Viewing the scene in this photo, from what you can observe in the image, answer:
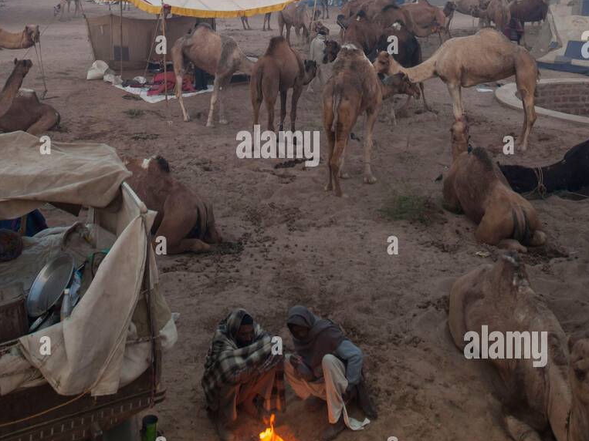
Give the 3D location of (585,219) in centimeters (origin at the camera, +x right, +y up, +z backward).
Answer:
(335, 2, -853)

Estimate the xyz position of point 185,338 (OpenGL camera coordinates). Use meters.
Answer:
(-0.87, -0.94, -5.86)

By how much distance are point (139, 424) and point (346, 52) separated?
632 cm

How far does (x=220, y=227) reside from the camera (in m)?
8.19

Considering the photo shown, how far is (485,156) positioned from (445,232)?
0.94m

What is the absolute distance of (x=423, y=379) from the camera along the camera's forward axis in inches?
212

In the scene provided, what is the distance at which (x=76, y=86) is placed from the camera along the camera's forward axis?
50.3 ft

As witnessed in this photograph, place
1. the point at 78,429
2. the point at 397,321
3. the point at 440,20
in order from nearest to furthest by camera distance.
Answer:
the point at 78,429 → the point at 397,321 → the point at 440,20

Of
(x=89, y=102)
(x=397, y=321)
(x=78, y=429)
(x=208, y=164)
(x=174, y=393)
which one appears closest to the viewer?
(x=78, y=429)

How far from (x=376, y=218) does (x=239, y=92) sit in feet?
25.1

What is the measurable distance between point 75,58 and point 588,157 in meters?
13.9

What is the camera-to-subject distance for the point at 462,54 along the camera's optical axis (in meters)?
11.4

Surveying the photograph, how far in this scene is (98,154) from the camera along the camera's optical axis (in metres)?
4.56

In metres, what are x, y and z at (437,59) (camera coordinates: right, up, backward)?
(2.29, 2.59, -11.72)

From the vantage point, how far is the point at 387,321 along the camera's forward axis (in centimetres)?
623

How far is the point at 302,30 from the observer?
21.4 meters

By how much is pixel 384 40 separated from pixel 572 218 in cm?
831

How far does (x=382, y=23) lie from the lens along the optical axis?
16.8 m

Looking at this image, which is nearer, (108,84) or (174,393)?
(174,393)

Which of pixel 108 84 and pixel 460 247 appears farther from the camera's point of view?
pixel 108 84

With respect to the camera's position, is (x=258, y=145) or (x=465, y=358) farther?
(x=258, y=145)

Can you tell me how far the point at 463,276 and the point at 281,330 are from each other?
62.0 inches

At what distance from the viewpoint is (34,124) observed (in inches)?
442
